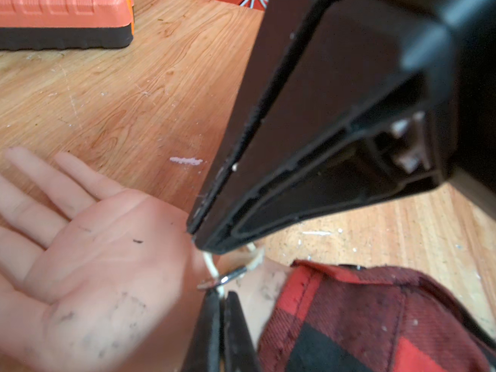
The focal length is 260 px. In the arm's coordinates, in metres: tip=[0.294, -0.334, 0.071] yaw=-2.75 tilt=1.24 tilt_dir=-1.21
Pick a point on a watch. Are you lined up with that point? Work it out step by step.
Watch: pixel (225, 277)
Going straight down, the gripper lands at: (215, 341)
Offset right in the picture ≈ 0.001 m
Offset up in the picture ≈ 0.008 m
Picture right, in the arm's axes = (cos(yaw), sin(yaw)) = (cos(-2.75), sin(-2.75)) = (-0.924, -0.382)
Picture up, in the arm's axes = (-sin(yaw), cos(yaw)) = (0.382, -0.924)
Move = offset right * picture right + offset up * picture up = 0.001 * (-0.924, -0.382) + 0.008 * (0.382, -0.924) = (0.002, -0.008) m
Target = tip + move = (0.294, -0.334) + (0.002, -0.008) = (0.296, -0.342) m
Length of the move = sqrt(0.002^2 + (-0.008)^2) = 0.008 m
Lined up (within 0.02 m)? 0.008 < 0.02, so yes
